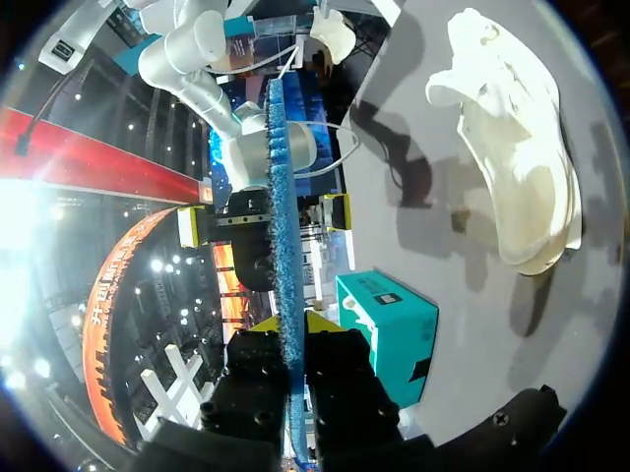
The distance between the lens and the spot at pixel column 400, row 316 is 0.345m.
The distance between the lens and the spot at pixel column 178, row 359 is 3.821m.
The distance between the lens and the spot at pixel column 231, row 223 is 0.192m.
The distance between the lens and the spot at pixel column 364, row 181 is 0.682m.
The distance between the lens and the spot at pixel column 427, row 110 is 0.281m.
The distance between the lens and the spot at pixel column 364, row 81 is 0.486m.
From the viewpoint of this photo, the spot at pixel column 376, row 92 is 0.444m away.
